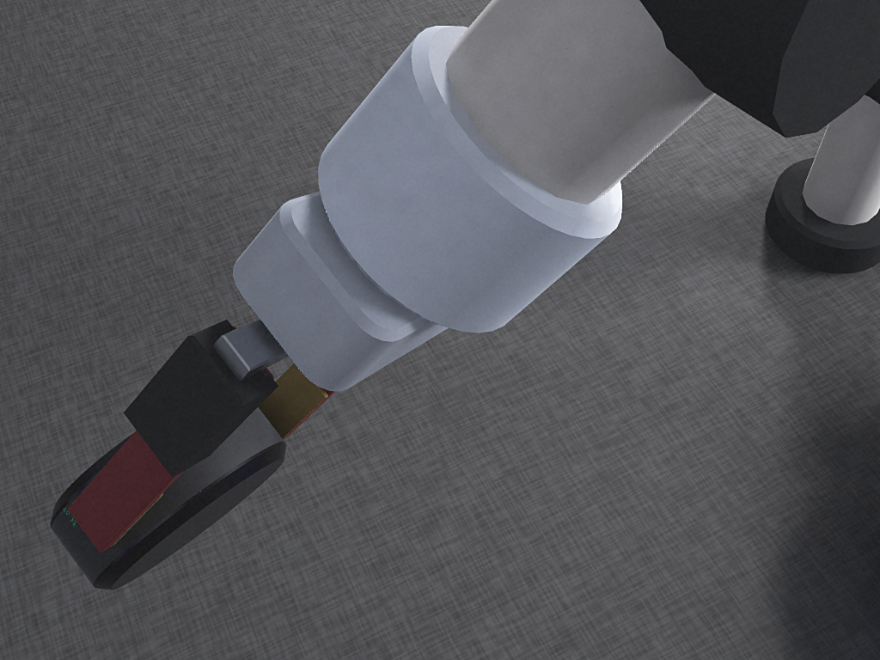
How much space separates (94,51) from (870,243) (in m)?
0.669

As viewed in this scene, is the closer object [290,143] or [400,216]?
[400,216]

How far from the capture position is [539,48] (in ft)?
0.732

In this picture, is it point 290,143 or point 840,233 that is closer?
point 840,233

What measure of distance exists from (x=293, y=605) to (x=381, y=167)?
0.405 meters

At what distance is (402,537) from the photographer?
61.3 cm

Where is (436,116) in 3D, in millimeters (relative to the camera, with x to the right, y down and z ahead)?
(-1, -50, 233)

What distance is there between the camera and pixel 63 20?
0.923 meters

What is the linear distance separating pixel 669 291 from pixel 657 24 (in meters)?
0.530

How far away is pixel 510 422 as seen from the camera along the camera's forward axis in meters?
0.661

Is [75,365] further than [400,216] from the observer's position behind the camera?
Yes

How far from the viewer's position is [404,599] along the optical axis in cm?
59.0

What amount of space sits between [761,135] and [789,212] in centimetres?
12.4

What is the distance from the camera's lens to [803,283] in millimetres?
728

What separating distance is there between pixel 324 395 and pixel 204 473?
0.198 ft

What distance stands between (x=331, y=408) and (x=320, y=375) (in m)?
0.411

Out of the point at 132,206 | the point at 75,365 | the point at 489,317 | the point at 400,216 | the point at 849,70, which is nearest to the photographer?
the point at 849,70

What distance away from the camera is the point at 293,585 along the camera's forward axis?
596mm

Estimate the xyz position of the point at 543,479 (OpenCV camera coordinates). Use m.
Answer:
(0.066, 0.095, 0.636)

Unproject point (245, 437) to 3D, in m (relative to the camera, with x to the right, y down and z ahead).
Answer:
(-0.069, 0.038, 0.354)

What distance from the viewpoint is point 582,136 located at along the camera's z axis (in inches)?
9.04

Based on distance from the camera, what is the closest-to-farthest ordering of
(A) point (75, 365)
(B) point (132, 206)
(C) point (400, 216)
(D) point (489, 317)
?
(C) point (400, 216)
(D) point (489, 317)
(A) point (75, 365)
(B) point (132, 206)

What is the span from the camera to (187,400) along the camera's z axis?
266mm
